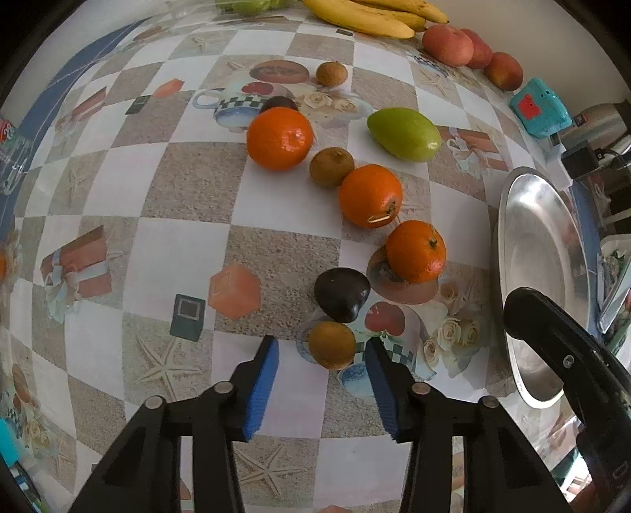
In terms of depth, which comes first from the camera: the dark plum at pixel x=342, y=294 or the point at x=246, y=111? The dark plum at pixel x=342, y=294 is closest.
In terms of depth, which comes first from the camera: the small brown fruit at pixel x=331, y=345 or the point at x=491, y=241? The small brown fruit at pixel x=331, y=345 is closest.
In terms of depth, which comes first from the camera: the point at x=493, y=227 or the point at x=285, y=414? The point at x=285, y=414 is closest.
